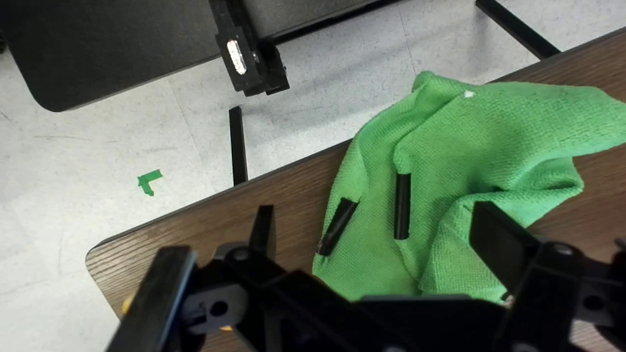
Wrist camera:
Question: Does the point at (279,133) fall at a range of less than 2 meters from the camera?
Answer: Yes.

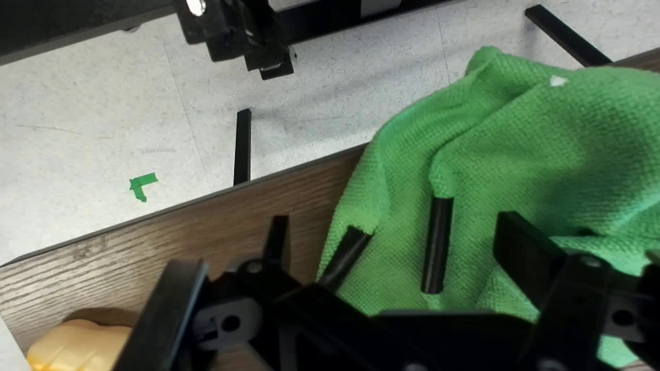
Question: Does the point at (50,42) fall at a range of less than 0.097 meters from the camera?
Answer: No.

